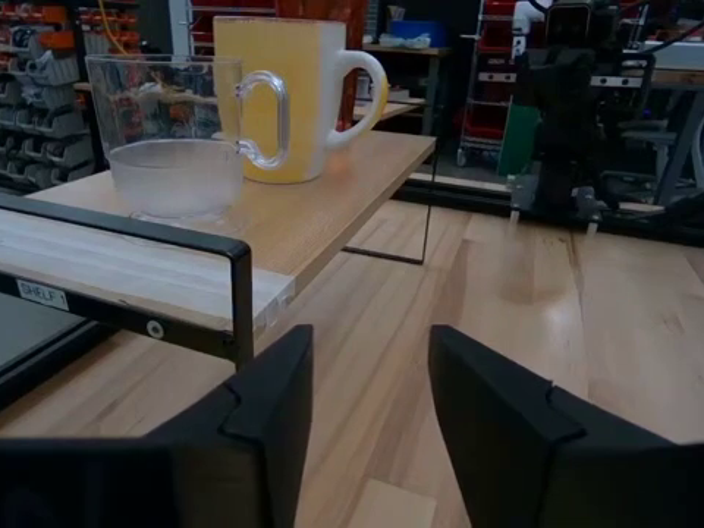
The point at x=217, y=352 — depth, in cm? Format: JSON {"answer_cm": 18}
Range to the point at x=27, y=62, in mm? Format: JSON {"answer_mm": 2791}
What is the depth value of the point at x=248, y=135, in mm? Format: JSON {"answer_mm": 313}
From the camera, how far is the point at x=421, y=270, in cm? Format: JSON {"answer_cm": 55}
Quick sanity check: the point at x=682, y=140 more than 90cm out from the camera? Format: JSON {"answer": true}
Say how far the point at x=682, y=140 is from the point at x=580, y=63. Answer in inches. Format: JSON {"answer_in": 85}
